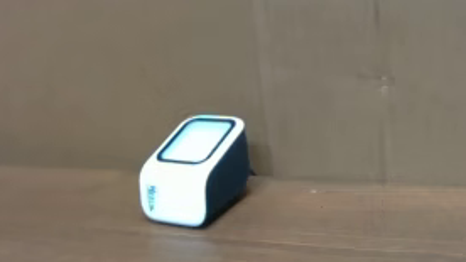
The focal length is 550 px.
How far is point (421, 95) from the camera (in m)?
0.59
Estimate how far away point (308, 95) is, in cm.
64.5
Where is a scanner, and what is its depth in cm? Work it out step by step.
Location: (196, 169)
Opposite edges: (140, 171), (250, 171)
Size in pixels = 250 − 140 = 110 px
Real size ≈ 12.5 cm
Distance = focal length × real size ÷ size in pixels = 550 × 12.5 ÷ 110 = 62.5 cm
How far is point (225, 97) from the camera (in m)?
0.69
